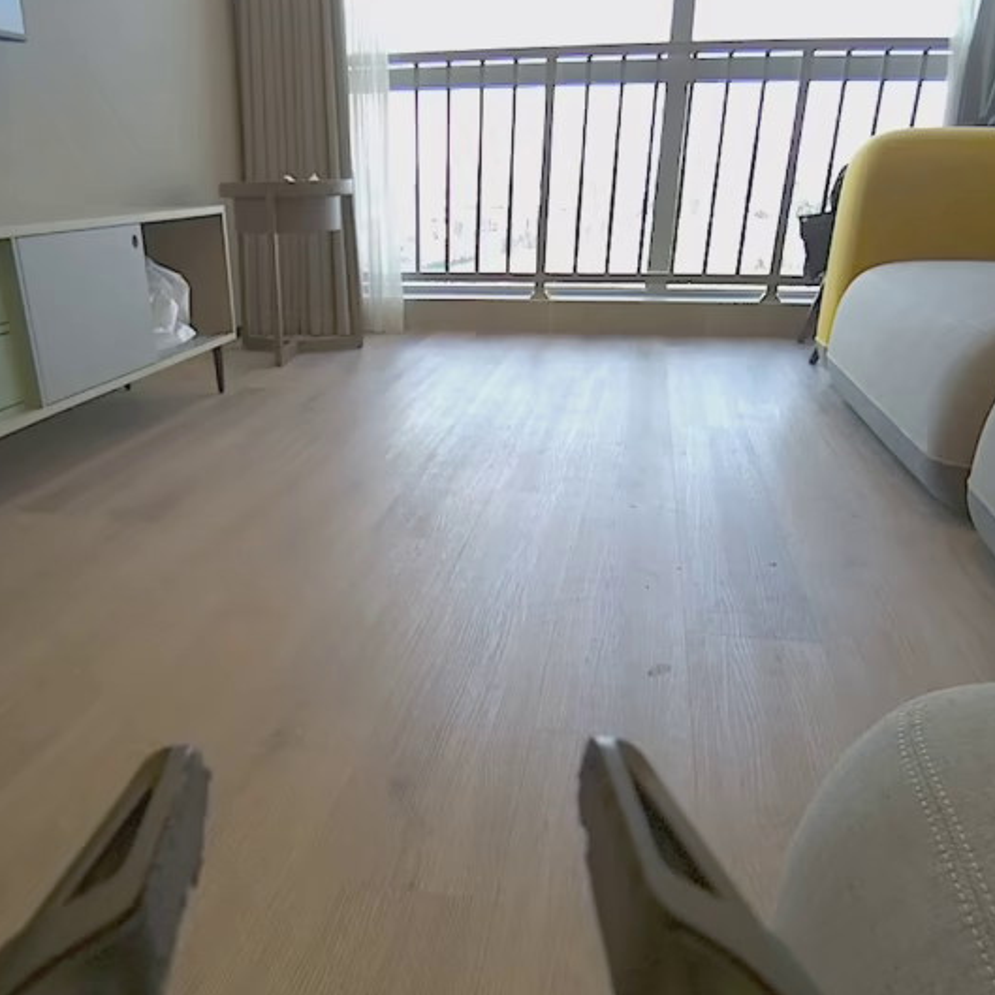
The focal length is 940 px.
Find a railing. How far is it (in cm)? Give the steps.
Position in the image: (599, 162)
Edge pixels: (669, 46), (669, 284)
Size in the image = 284 - 46 = 238 px
Actual size ≈ 76.8 cm
Distance = focal length · actual size / size in the image = 940 · 76.8 / 238 = 303.3 cm
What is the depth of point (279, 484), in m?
1.91
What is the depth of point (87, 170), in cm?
248.5
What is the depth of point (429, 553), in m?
1.53
